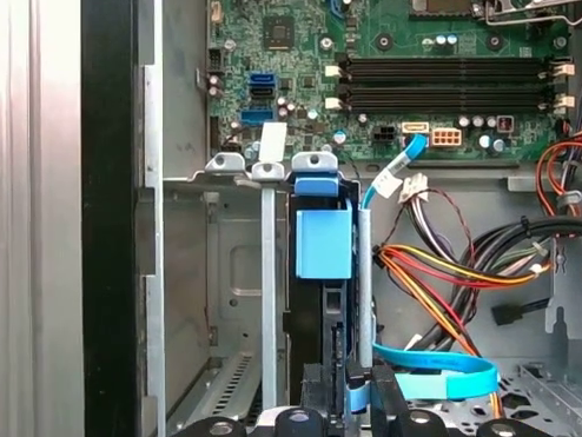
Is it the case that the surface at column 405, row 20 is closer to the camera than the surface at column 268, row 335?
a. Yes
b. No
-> b
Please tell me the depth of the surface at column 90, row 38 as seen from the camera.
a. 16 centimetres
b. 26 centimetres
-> a
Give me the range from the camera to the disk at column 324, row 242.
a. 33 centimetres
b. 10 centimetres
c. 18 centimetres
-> c
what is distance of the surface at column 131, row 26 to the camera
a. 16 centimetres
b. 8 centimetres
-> a
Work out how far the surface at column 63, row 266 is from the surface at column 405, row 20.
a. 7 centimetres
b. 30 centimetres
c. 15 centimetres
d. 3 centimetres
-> b
